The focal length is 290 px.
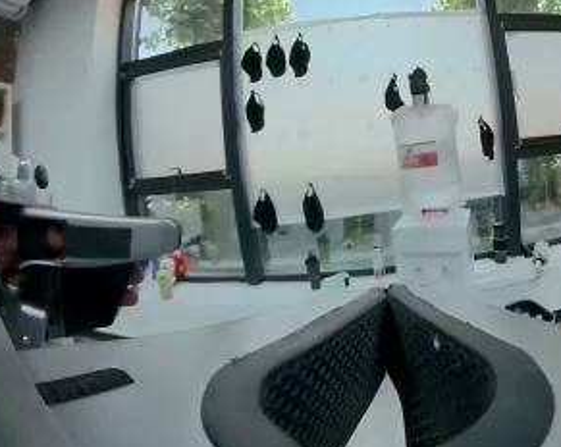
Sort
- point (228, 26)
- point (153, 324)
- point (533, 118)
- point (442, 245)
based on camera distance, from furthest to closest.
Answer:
point (153, 324)
point (228, 26)
point (533, 118)
point (442, 245)

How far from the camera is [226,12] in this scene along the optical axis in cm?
163.9

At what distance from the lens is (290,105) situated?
171.9 centimetres

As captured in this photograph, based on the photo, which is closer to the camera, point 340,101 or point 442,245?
point 442,245

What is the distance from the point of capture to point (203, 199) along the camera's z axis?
2.073 m

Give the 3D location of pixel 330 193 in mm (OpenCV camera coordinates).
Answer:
(298, -176, 1777)

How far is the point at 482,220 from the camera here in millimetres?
1513

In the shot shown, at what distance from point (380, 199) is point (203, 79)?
1.382 metres

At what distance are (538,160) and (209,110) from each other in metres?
2.156

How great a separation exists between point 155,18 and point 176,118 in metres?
0.833

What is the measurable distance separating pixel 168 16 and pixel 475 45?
85.49 inches

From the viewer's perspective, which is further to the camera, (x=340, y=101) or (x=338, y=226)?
(x=338, y=226)

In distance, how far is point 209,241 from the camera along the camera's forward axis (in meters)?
2.145

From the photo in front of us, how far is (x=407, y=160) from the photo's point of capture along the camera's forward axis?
1020mm

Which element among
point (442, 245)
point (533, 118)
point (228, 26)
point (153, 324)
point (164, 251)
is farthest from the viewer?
point (153, 324)

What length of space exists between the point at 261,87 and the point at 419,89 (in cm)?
107.8

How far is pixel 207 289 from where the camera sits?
2002 millimetres

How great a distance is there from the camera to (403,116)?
3.241 ft

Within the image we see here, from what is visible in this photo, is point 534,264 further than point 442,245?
Yes

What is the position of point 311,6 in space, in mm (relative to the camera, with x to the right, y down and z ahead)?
(104, -1344, 1535)

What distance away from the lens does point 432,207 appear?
101.5 cm

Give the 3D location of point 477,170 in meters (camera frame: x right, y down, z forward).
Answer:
(1.145, -0.276, 1.440)

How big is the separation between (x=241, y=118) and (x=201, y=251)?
3.151 feet
